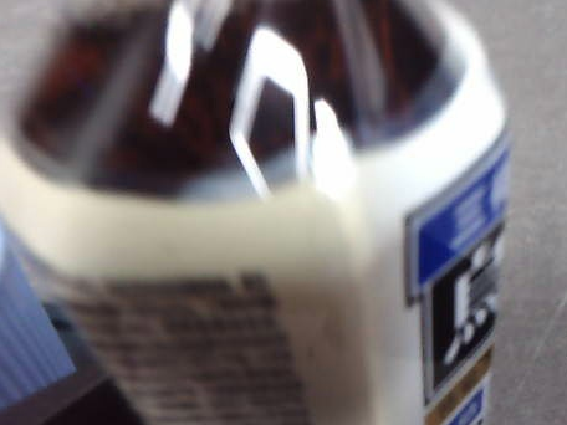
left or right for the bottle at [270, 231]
left
